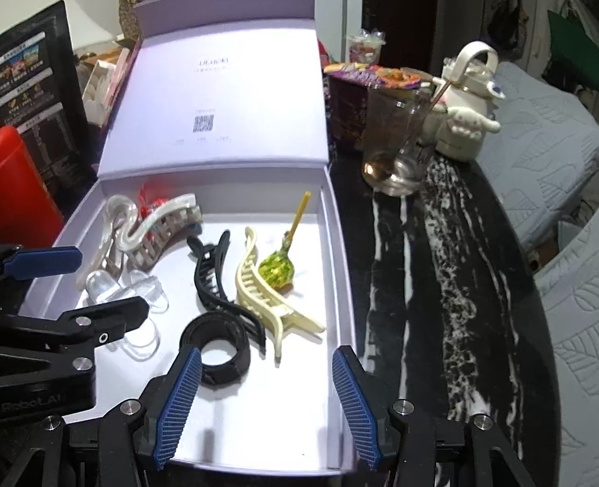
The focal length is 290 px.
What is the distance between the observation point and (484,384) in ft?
0.548

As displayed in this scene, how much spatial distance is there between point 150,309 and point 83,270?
0.283 feet

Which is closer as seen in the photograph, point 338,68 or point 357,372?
point 357,372

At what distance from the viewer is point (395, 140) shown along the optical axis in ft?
0.907

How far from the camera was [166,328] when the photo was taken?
0.610ft

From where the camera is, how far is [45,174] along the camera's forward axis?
23.9 centimetres

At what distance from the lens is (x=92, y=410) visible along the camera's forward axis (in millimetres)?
134

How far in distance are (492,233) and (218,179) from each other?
1.004ft

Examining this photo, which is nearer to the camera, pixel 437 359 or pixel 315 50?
pixel 437 359

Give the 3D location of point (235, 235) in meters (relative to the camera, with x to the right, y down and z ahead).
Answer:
(-0.057, -0.007, 0.251)

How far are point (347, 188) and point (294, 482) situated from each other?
0.280 meters

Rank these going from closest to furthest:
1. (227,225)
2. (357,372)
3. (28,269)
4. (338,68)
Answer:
(357,372) → (28,269) → (227,225) → (338,68)

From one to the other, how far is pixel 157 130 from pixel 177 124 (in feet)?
0.068

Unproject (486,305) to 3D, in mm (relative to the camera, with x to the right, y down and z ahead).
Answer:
(172, 50, 217)

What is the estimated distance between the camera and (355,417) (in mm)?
80

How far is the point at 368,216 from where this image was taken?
28.4 cm

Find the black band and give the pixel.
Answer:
[217,350]

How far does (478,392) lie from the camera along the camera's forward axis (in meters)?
0.163
